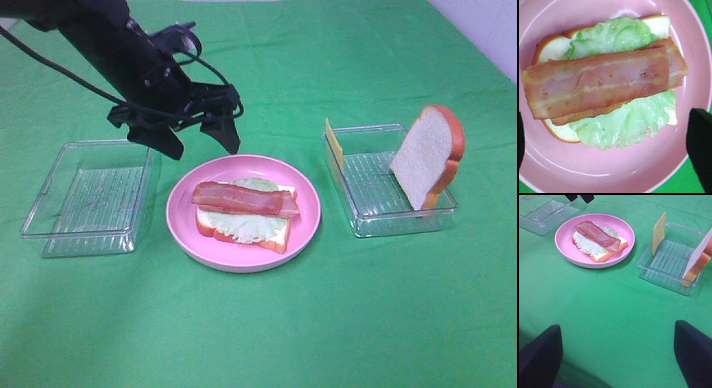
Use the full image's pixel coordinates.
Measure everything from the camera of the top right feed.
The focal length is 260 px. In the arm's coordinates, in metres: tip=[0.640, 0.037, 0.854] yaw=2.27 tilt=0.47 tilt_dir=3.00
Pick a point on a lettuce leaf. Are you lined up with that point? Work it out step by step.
Lettuce leaf: at (616, 38)
Going straight down, the gripper lands at: (563, 93)
Offset right in the image ≈ 0.047 m
Offset up in the image ≈ 0.045 m
Image right, in the arm's axes = (cos(yaw), sin(yaw)) = (cos(2.27), sin(2.27)) = (-0.644, 0.765)
Image up, in the arm's axes = (-sin(yaw), cos(yaw)) = (-0.765, -0.644)
Move = offset right × image right + offset up × image up = 0.047 × (-0.644, 0.765) + 0.045 × (-0.765, -0.644) = (-0.065, 0.007) m
Goal = tip + move = (0.640, 0.037) + (-0.065, 0.007) = (0.575, 0.044) m
Distance to move = √((-0.065)² + 0.007²) = 0.065 m
Lined up (within 0.02 m)? 0.065 ≥ 0.02, so no
